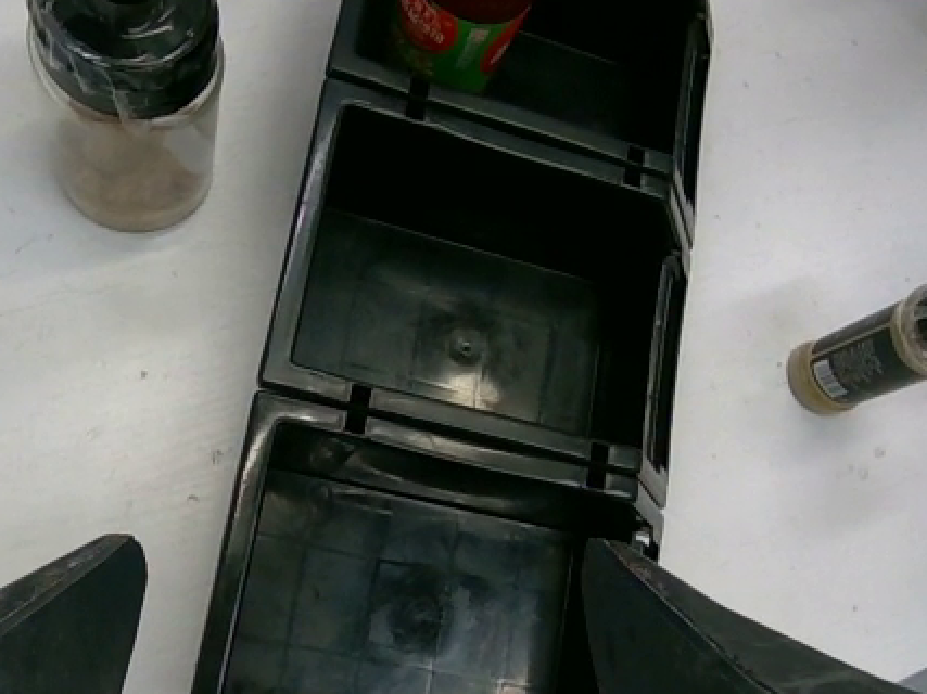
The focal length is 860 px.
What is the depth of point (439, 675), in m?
0.357
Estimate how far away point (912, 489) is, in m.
0.432
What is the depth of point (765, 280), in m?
0.432
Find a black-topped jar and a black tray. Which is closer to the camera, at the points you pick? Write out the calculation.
Black-topped jar: pixel (124, 7), depth ≈ 25.3 cm
Black tray: pixel (398, 647), depth ≈ 35.5 cm
Depths: 25.3 < 35.5
Answer: black-topped jar
